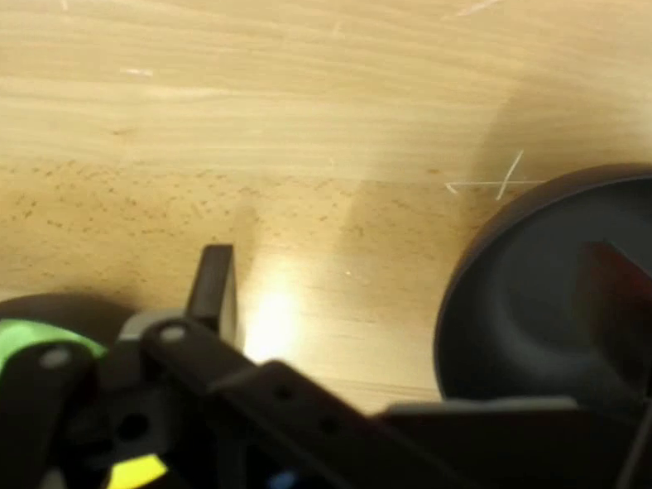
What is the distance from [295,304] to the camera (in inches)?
12.94

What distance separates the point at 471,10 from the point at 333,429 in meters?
0.242

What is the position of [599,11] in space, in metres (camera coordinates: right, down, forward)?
(0.119, -0.102, 0.269)

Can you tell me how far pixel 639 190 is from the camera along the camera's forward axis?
278mm

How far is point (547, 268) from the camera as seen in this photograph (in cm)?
30.3

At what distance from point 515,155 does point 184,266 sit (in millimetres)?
182

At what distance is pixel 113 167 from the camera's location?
331 mm

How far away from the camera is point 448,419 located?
9.0 centimetres

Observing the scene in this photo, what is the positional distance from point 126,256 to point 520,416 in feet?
0.948

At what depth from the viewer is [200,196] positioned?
1.066 ft

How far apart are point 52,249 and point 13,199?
1.41 inches

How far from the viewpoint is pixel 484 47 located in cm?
27.8

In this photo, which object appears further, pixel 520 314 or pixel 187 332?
pixel 520 314

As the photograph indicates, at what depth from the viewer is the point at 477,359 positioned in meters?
0.302

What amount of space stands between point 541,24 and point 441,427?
23.6cm

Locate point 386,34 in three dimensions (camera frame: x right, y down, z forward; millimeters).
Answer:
(28, -97, 283)

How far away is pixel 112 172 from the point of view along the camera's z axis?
332 millimetres

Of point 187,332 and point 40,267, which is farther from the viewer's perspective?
point 40,267

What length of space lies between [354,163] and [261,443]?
9.04 inches

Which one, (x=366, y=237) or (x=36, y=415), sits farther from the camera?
(x=366, y=237)

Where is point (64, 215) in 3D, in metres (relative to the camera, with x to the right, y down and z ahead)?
(-0.149, -0.017, 0.344)
